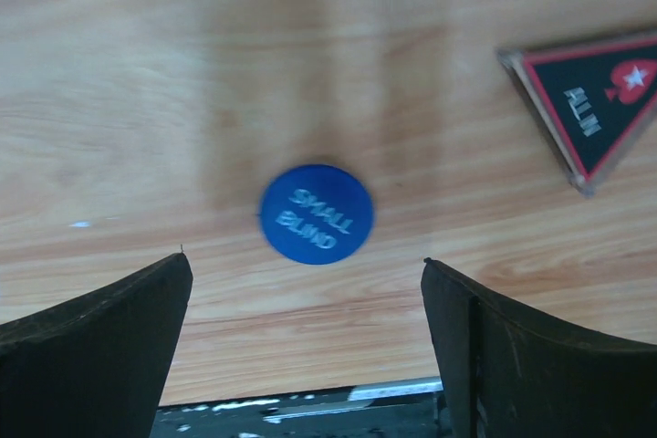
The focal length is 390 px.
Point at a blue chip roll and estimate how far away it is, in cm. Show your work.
Location: (317, 213)
Edges: (259, 214), (373, 214)
Size in pixels = 373 - 259 = 114 px
Actual size ≈ 4.8 cm
Distance from the camera = focal length · actual size / size in pixels = 390 · 4.8 / 114 = 16.4 cm
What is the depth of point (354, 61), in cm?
13.7
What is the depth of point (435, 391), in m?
0.240
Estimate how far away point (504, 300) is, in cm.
9.8
